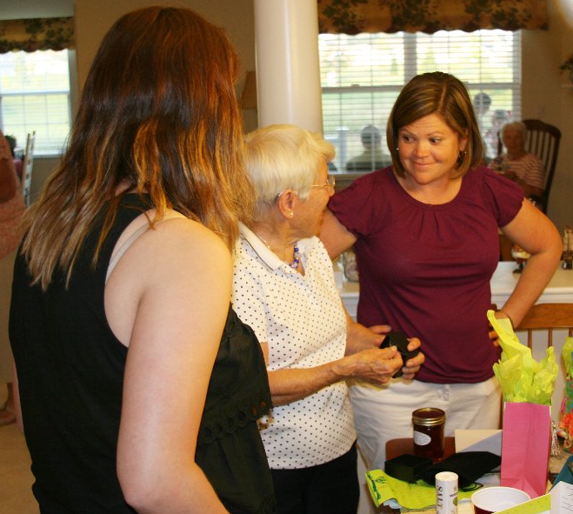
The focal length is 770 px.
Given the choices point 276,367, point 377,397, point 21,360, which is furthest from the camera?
point 377,397

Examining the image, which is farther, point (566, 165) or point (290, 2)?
point (566, 165)

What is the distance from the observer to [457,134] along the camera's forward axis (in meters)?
2.02

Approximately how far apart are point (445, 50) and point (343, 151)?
140 cm

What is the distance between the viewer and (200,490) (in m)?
0.89

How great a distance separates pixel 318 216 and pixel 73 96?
25.3 feet

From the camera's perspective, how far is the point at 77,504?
100 centimetres

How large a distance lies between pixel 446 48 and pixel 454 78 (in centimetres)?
587

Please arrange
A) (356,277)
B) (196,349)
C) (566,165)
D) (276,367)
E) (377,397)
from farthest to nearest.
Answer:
(566,165)
(356,277)
(377,397)
(276,367)
(196,349)

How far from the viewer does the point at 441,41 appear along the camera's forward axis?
24.8ft

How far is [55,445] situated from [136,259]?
0.31 m

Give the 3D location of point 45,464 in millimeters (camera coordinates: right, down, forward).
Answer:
(-325, 280, 1040)

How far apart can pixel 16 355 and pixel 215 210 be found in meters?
0.35

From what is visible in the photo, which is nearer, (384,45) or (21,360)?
(21,360)

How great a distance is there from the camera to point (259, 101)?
2334 mm

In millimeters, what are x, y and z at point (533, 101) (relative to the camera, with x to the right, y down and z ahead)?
(2385, -1503, 7438)

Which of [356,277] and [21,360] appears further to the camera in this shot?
[356,277]

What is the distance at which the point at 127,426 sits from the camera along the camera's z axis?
2.78 feet

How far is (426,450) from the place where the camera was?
1.59 meters

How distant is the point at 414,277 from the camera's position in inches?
77.5

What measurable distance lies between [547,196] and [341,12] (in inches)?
100

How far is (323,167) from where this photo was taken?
1.73 meters

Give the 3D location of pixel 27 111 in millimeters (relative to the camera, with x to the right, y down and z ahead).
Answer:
(-3022, -1693, 8987)
